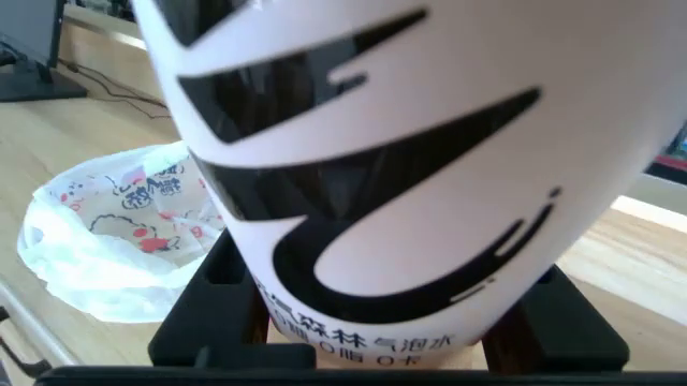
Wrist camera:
Pixel (121, 120) and pixel (154, 220): which is further from the camera?
Answer: Pixel (121, 120)
Pixel (125, 318) is how far from the camera? Give it in centimetres.
Answer: 32.5 centimetres
depth of pixel (664, 329)
Give it in centimetres.
Answer: 46.1 centimetres
What's the distance from my viewpoint to pixel (344, 167)? Give it in centimetres.
Answer: 4.5 centimetres
Which one is more distant from the lens: pixel (252, 195) or pixel (205, 236)?
Answer: Pixel (205, 236)
Report the point-to-point distance between pixel (154, 220) and pixel (252, 195). Give it in centimetres.
Answer: 49.0 centimetres
